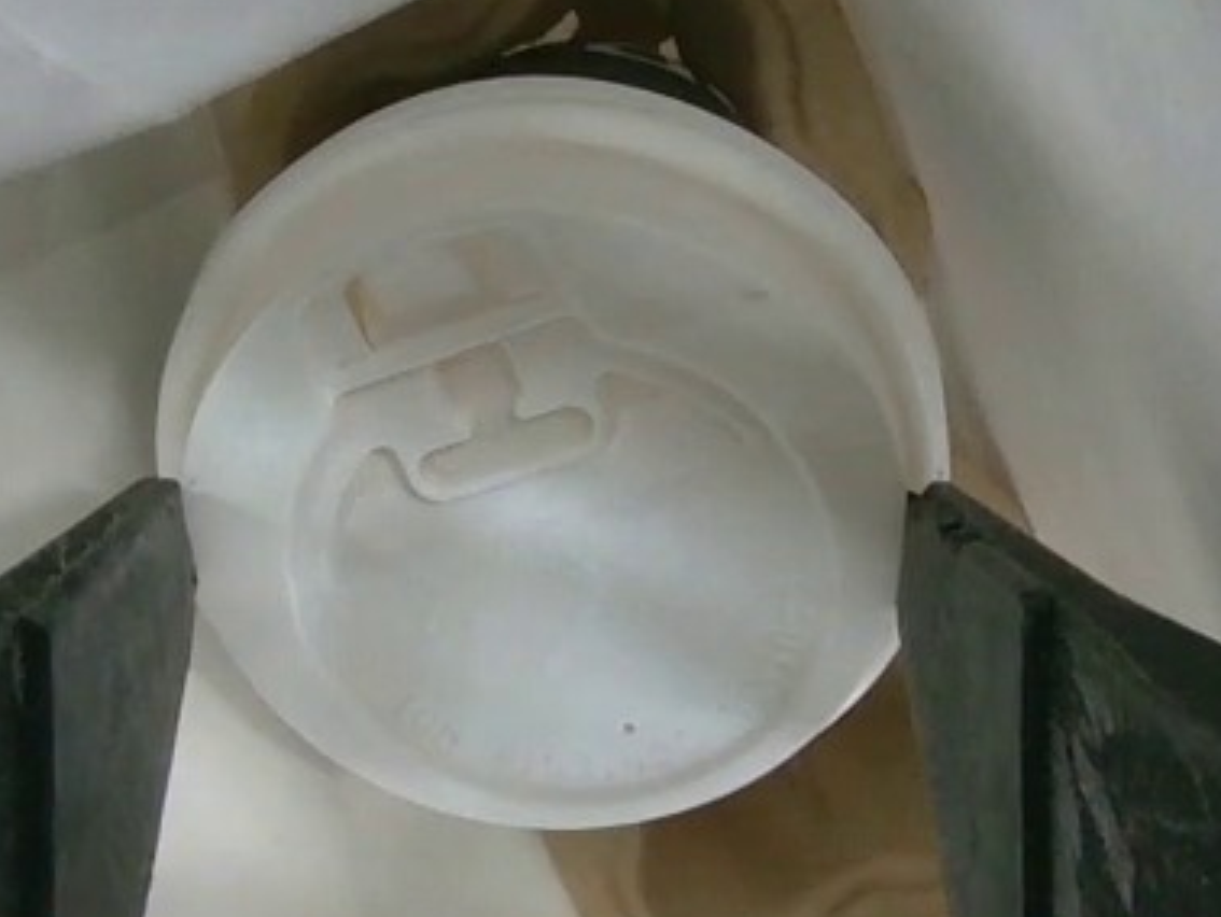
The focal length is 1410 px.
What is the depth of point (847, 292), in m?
0.137
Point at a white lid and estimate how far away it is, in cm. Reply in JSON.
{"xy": [550, 408], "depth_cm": 14.1}
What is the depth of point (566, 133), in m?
0.133
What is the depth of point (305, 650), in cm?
14.9
